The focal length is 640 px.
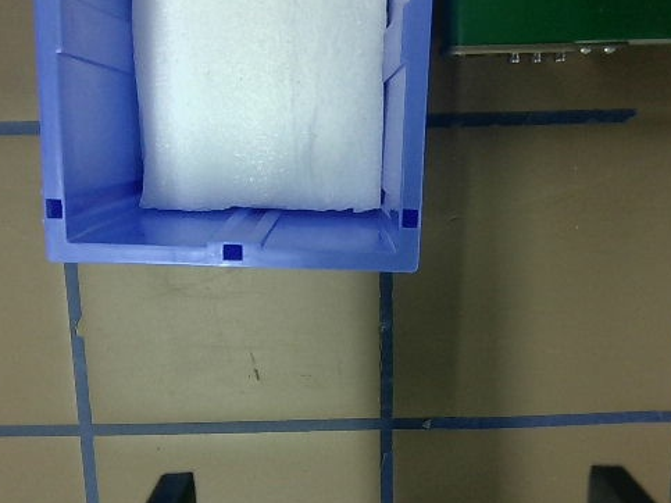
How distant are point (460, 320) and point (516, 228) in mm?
83

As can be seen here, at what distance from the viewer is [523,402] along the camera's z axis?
1.693 ft

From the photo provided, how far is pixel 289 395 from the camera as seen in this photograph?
1.685 ft

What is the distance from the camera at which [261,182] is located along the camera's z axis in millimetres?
445

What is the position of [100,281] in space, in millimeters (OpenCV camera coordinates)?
(-180, 23, 495)

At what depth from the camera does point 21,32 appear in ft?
1.509

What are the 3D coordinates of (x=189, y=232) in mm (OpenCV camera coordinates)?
(-87, -11, 383)

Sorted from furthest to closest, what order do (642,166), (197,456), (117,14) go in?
1. (197,456)
2. (642,166)
3. (117,14)

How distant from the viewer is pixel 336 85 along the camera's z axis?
0.432 metres

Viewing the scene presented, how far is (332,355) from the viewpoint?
1.665 ft

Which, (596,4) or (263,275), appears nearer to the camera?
(596,4)

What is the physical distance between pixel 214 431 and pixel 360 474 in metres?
0.124

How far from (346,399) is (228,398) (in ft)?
0.309

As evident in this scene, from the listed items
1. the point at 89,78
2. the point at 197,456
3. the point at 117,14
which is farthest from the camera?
the point at 197,456

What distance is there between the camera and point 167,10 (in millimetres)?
422

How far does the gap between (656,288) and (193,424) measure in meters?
0.381

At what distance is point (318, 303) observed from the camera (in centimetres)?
49.9

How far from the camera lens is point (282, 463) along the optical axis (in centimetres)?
52.5

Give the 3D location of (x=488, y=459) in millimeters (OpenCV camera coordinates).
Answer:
(125, 170, 525)

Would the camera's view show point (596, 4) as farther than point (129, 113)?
No

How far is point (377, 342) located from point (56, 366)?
0.254m

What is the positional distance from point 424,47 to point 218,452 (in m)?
0.359

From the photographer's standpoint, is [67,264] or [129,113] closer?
[129,113]
